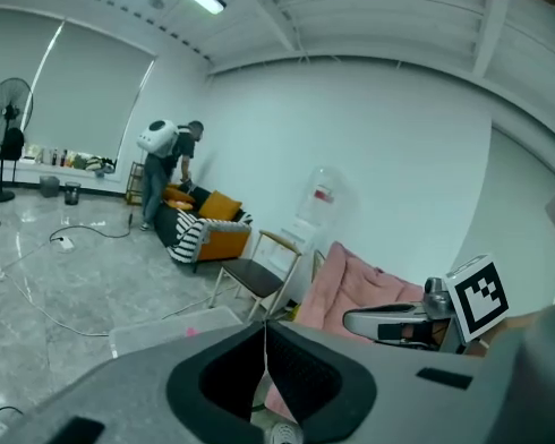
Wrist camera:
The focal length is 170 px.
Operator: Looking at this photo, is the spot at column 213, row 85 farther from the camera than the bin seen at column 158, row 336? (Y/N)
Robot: Y.
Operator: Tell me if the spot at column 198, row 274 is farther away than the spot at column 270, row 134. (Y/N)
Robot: N.
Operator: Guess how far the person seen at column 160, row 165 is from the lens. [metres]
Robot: 1.64
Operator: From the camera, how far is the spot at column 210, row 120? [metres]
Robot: 2.49
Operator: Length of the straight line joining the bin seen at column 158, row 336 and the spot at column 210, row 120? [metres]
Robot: 2.97
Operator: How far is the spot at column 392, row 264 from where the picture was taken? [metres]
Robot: 1.23
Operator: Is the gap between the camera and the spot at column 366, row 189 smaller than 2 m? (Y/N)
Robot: Y.
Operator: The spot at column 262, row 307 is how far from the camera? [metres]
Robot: 1.43
